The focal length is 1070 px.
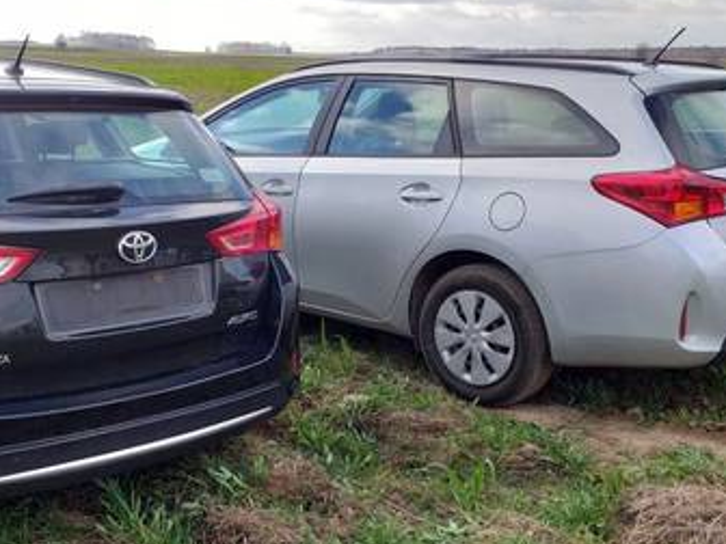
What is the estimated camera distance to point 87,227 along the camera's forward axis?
10.5 ft

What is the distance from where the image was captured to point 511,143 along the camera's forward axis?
5096mm

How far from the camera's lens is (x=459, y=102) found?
211 inches

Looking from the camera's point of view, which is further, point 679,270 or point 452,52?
point 452,52

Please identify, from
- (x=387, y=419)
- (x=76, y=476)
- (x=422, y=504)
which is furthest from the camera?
(x=387, y=419)

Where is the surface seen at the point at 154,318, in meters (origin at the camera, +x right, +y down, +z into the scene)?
(-0.67, 0.15, 3.41)

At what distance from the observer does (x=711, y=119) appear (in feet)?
16.1

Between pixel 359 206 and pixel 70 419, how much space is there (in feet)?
8.50

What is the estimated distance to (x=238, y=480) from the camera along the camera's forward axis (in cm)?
391

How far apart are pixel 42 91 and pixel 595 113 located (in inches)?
98.5

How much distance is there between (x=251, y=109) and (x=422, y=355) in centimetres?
183

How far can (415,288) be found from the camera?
536 cm

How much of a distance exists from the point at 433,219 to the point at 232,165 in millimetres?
1428

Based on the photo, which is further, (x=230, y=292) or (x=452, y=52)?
(x=452, y=52)

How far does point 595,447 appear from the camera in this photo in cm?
461

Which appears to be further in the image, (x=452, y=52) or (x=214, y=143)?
(x=452, y=52)

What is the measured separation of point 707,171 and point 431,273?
4.60ft

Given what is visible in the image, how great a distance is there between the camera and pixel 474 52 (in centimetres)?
581

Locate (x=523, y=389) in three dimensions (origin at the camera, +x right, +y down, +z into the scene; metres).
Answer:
(0.74, 0.55, 5.00)

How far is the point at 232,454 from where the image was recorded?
13.8 ft

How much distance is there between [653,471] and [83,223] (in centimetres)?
243

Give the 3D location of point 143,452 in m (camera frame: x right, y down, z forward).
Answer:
(-0.70, 0.58, 3.37)

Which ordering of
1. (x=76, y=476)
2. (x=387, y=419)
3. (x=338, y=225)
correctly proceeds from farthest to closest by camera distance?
1. (x=338, y=225)
2. (x=387, y=419)
3. (x=76, y=476)
